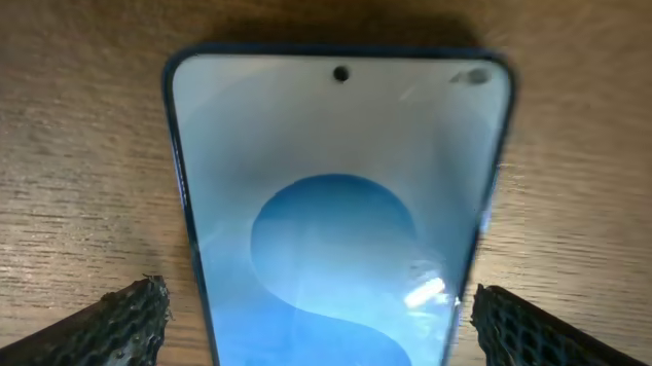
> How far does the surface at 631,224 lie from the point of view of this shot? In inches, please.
4
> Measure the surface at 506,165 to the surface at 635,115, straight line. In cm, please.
3
